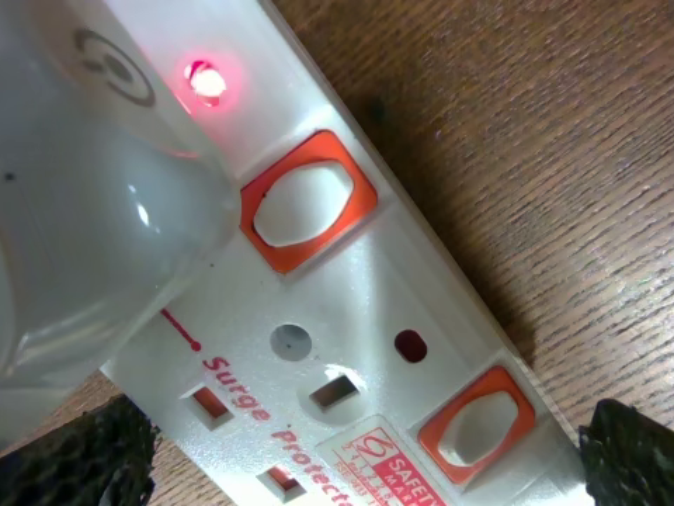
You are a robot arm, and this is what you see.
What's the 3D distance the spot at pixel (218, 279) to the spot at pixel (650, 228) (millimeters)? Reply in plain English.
The spot at pixel (650, 228) lies at a distance from the spot at pixel (218, 279) of about 89 mm.
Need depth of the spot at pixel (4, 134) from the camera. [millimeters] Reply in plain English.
The spot at pixel (4, 134) lies at roughly 42 mm from the camera.
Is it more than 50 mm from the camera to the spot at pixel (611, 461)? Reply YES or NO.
YES.
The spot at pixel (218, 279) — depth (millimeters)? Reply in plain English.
The distance between the lens and the spot at pixel (218, 279) is 80 mm.
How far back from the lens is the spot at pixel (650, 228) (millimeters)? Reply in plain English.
The distance between the lens and the spot at pixel (650, 228) is 93 mm.
